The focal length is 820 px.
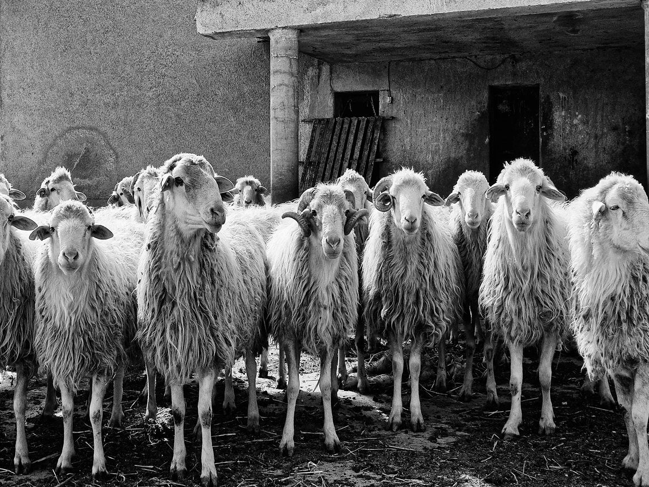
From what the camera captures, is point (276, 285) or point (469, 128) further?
point (469, 128)

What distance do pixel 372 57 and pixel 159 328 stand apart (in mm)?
8601

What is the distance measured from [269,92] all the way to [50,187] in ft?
15.9

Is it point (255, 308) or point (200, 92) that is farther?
point (200, 92)

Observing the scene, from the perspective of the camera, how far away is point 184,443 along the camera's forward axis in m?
5.32

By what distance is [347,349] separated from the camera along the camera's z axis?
27.4ft

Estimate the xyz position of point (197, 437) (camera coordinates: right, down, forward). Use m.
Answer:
(-0.96, 1.46, 6.11)

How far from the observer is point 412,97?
44.2 feet

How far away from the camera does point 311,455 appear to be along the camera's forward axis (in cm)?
572

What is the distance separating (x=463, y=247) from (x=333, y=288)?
206 cm

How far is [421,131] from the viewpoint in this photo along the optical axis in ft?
44.1

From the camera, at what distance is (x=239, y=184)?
9.68m

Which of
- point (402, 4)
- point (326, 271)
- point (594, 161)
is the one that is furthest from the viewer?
point (594, 161)

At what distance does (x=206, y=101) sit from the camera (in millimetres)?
13574

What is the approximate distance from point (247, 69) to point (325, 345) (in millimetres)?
8251

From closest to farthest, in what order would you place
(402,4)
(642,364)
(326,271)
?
(642,364) → (326,271) → (402,4)

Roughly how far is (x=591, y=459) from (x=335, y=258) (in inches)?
87.7

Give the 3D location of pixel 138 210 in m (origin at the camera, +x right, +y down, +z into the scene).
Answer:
(-1.80, -0.32, 7.85)

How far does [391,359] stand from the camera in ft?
26.6

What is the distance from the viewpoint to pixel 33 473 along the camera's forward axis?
17.5 ft

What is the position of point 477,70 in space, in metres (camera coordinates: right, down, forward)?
(2.42, -2.73, 13.21)

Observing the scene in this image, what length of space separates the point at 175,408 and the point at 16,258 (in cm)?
161

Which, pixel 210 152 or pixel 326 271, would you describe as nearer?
pixel 326 271
